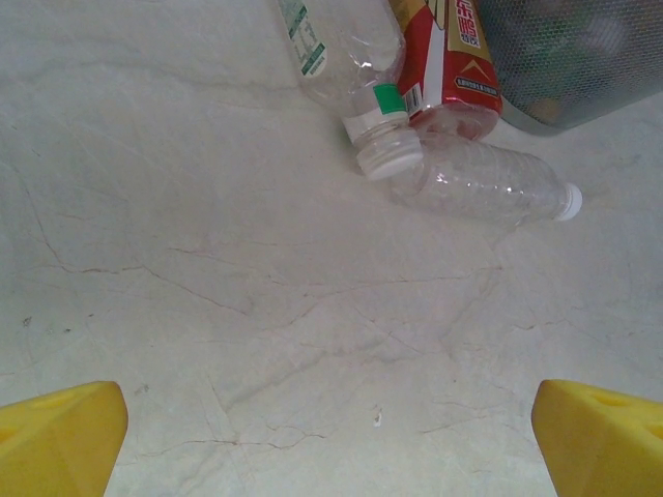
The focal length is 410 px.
Is the white cap at <574, 196> on the left or right of the gripper as seen in the photo? The white cap at <574, 196>? right.
The white-capped bottle at <346, 44> within 30 cm of the fingers' ends? (Y/N) Y.
Give me the range from the camera to the white cap at <574, 196>. Report lengths in cm. I'd estimate 31.6 cm.
